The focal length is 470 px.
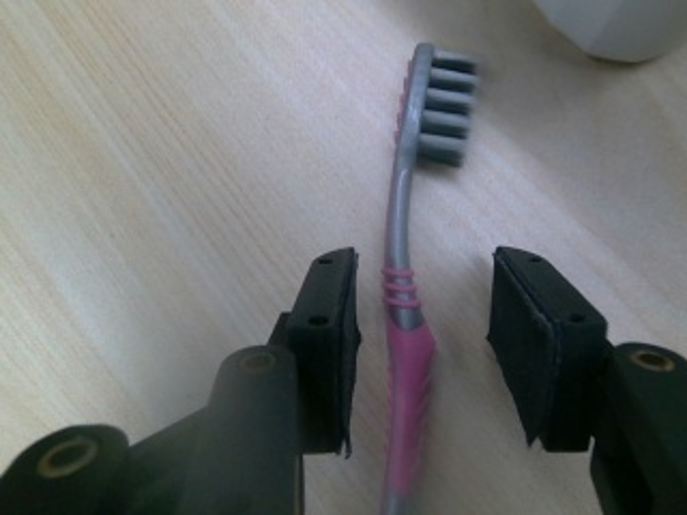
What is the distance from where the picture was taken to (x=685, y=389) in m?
0.057

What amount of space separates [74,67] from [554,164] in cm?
13.3

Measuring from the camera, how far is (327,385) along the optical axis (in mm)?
74

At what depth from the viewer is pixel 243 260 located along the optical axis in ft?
0.406

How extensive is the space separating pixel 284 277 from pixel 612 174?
88mm

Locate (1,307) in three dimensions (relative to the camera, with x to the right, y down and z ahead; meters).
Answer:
(-0.090, 0.013, 0.131)

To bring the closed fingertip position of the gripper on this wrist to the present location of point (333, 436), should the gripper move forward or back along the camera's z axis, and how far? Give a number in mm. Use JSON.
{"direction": "back", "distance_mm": 34}

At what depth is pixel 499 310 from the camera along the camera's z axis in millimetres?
90

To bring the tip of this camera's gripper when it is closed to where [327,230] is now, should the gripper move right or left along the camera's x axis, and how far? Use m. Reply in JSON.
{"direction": "left", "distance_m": 0.023}

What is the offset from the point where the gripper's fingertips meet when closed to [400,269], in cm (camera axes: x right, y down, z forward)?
(-0.4, -0.3, 0.3)

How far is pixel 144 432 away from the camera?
4.86 inches

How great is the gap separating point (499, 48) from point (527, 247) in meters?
0.053

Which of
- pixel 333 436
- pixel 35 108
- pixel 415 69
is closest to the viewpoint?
pixel 333 436

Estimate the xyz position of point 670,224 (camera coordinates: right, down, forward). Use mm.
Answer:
(83, -8, 110)

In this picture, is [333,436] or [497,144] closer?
[333,436]

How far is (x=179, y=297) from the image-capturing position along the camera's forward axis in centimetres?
12.5

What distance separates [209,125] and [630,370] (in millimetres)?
113

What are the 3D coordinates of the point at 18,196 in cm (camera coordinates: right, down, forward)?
(-8.7, -1.7, 13.3)

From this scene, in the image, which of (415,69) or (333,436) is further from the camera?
(415,69)

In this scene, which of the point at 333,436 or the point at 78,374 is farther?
the point at 78,374

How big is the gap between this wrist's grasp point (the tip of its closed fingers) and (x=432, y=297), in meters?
0.008

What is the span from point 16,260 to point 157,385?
5.1 cm

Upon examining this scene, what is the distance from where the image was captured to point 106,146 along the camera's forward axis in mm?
131

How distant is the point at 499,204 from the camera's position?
0.382ft

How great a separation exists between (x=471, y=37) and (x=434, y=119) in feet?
0.097

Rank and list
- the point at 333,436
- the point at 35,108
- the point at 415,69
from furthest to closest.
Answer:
the point at 35,108, the point at 415,69, the point at 333,436

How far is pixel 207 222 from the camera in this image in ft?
0.413
